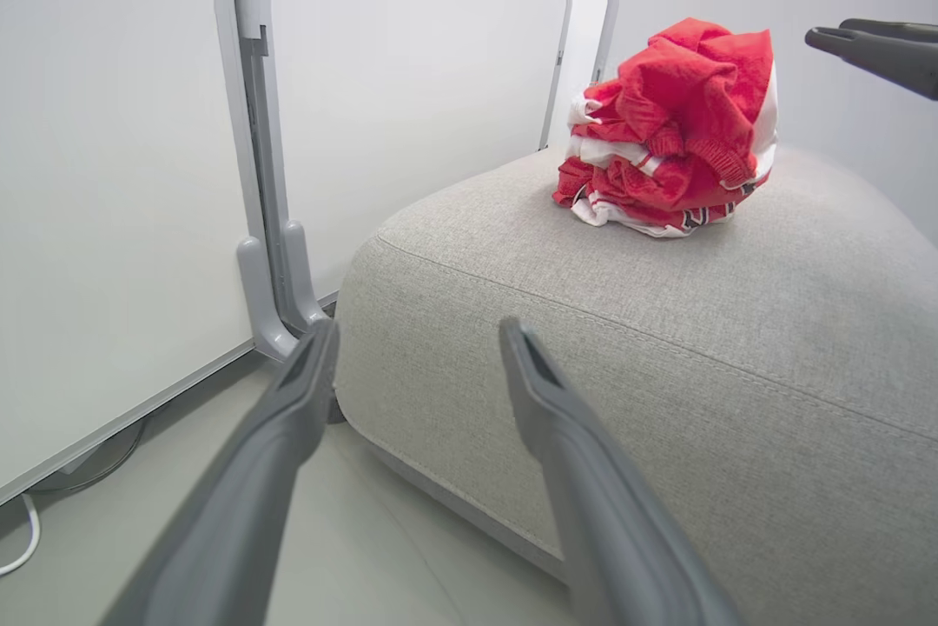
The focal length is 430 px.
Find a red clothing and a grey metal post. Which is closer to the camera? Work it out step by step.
Red clothing: at (670, 129), depth ≈ 30.8 cm
Grey metal post: at (266, 217), depth ≈ 62.8 cm
Comparison: 30.8 < 62.8
Answer: red clothing
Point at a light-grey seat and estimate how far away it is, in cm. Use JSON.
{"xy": [658, 364], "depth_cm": 27.1}
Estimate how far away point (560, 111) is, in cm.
137.8
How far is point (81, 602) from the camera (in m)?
0.410
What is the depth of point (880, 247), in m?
0.346
